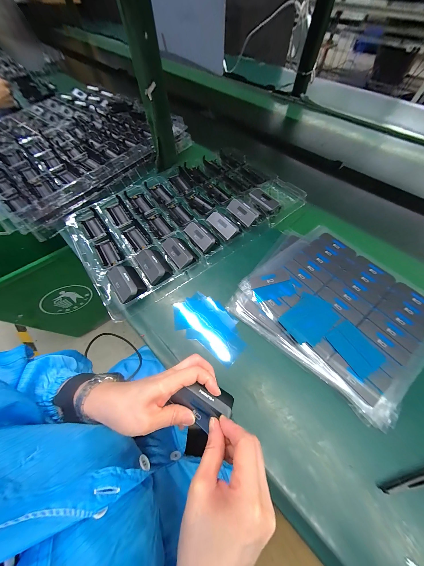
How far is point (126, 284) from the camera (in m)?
0.331
